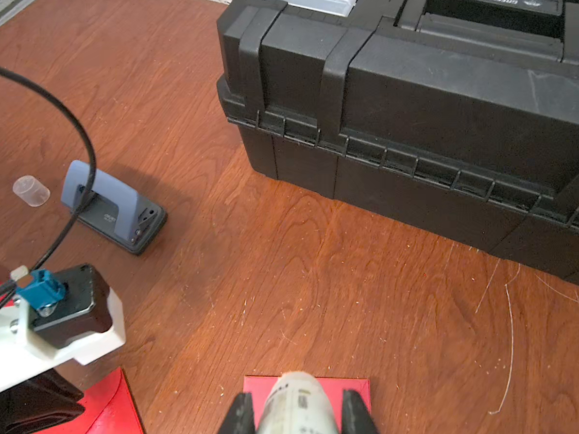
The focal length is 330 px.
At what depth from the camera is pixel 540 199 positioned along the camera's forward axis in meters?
0.23

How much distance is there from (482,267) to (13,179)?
0.55m

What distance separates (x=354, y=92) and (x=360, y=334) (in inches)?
7.79

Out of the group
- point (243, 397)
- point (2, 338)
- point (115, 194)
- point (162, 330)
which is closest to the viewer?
point (243, 397)

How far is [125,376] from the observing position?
11.62 inches

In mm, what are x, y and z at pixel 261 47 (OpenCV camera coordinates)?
(-21, -118, 250)

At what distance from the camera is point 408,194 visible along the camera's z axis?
299mm

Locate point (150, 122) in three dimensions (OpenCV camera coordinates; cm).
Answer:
(-18.8, -11.9, 45.4)

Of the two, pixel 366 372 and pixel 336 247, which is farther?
pixel 336 247

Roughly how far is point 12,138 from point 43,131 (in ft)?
0.13

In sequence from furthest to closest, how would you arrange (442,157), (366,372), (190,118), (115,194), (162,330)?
1. (190,118)
2. (115,194)
3. (162,330)
4. (366,372)
5. (442,157)

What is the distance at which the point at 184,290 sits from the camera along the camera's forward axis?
333 mm

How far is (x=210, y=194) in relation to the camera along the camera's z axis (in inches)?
15.31

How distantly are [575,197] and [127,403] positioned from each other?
38.1 centimetres

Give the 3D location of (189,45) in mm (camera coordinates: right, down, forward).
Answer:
(-159, -254, 536)

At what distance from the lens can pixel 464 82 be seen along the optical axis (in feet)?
0.69

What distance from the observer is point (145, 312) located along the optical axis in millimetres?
323

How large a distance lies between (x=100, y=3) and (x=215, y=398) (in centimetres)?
65.7

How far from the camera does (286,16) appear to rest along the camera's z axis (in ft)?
0.81

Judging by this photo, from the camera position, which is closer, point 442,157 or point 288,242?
point 442,157

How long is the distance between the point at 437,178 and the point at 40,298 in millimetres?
272

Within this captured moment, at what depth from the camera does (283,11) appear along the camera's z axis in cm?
24.9

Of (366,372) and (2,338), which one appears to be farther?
(366,372)
